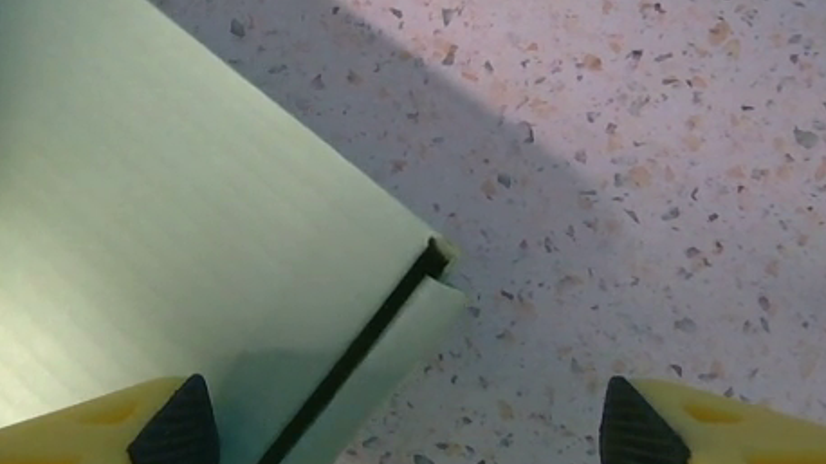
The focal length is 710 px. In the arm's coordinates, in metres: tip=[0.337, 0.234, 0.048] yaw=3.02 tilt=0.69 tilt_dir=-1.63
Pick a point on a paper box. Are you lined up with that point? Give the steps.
Paper box: pixel (101, 217)
Where the gripper would land, going straight down: (417, 386)
Gap right in the image ≈ -0.046 m
Gap up in the image ≈ 0.027 m
Image right, in the arm's axes = (cos(yaw), sin(yaw)) = (cos(3.02), sin(3.02)) = (-0.993, 0.121)
Image up, in the arm's axes = (-sin(yaw), cos(yaw)) = (-0.121, -0.993)
Move = gap right × image right + gap up × image up = -0.046 × (-0.993, 0.121) + 0.027 × (-0.121, -0.993) = (0.042, -0.032) m
Target = tip + move = (0.337, 0.234) + (0.042, -0.032) = (0.379, 0.202) m
Length of the move = √(0.042² + (-0.032)²) = 0.053 m
Lined up (within 0.02 m)? 0.053 ≥ 0.02, so no
